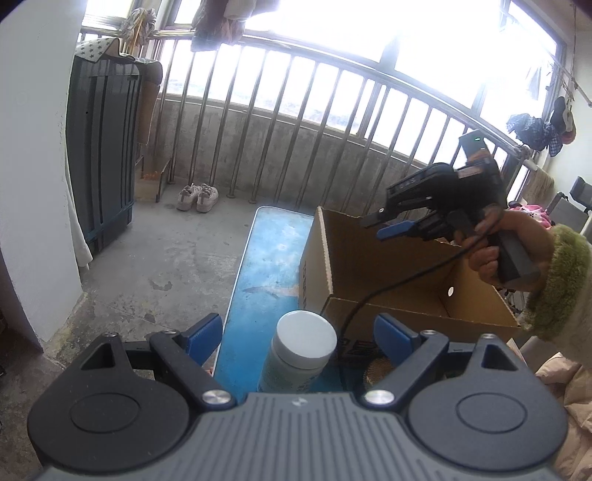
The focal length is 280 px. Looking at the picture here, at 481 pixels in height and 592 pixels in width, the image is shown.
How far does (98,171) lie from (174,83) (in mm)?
995

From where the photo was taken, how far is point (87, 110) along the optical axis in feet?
2.00

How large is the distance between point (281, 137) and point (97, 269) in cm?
126.6

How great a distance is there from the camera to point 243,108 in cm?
150.7

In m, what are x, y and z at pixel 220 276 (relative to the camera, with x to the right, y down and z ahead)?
(-0.323, 0.100, 1.114)

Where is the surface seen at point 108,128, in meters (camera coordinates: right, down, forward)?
(-0.700, -0.459, 0.764)

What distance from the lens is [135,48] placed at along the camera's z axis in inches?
46.32

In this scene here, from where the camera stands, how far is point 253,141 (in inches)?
63.85

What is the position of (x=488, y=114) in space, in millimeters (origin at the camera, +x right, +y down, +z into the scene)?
(1421, -1036, 1499)

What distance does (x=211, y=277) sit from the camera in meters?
1.10

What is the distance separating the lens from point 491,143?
1456 millimetres

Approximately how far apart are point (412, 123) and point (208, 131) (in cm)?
129.9

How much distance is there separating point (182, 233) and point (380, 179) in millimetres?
1251

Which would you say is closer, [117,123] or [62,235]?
[62,235]

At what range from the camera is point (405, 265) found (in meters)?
0.49

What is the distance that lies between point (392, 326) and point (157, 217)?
58.16 inches

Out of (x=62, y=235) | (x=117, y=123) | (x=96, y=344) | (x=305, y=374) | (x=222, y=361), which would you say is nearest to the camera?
(x=96, y=344)

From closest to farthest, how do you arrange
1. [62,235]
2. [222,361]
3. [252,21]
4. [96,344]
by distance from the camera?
[96,344]
[222,361]
[62,235]
[252,21]

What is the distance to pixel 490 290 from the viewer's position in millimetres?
380

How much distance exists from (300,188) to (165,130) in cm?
101.4

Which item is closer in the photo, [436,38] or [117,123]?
[117,123]

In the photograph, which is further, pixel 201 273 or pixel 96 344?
pixel 201 273

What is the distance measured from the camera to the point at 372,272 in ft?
1.65
